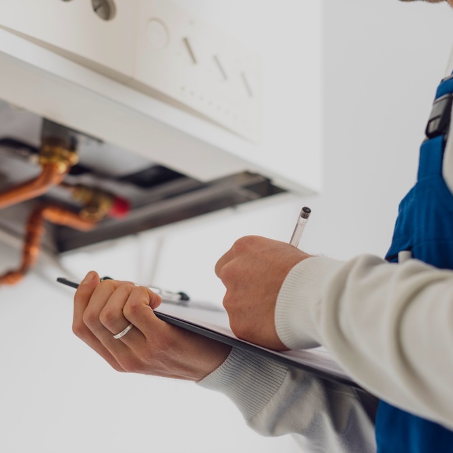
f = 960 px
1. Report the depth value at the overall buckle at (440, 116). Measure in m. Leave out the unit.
0.906
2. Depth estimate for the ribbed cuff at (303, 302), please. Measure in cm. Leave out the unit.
82.8
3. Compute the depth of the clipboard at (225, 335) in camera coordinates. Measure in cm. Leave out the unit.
84.1
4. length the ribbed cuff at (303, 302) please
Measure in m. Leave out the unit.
0.083
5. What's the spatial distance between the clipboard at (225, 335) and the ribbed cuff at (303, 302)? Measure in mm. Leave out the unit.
75
